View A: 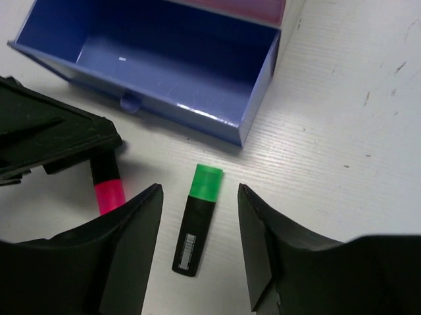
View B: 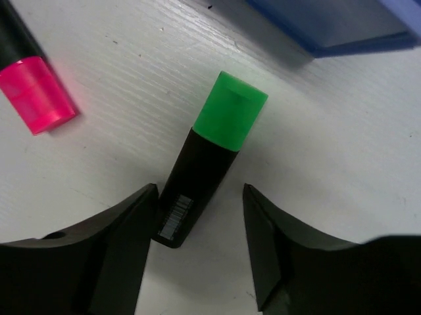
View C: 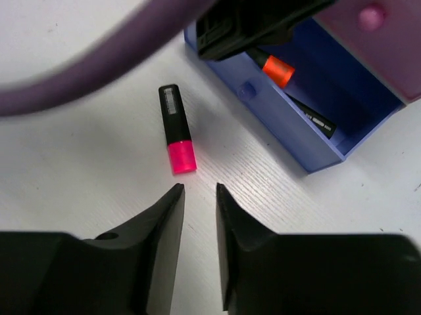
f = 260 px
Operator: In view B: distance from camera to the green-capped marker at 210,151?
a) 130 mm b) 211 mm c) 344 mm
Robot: a
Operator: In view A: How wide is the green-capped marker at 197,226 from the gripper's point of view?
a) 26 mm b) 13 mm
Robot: a
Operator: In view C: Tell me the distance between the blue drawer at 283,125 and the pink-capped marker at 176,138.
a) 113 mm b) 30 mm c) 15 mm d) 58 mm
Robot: a
